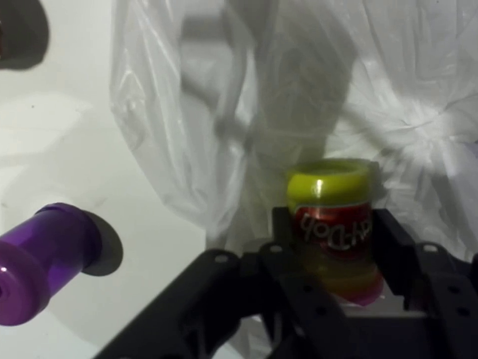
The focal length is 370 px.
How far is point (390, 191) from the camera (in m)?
0.177
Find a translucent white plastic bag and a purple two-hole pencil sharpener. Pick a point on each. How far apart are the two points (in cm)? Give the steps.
Translucent white plastic bag: at (428, 86), depth ≈ 15.7 cm
Purple two-hole pencil sharpener: at (17, 268), depth ≈ 17.3 cm
Difference in the image plane ≈ 20.5 cm
Depth difference = 17.3 − 15.7 = 1.6 cm
Distance = √(difference in the image plane² + depth difference²) = √(20.5² + 1.6²) = 20.6 cm
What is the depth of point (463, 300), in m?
0.093
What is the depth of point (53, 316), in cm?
26.2
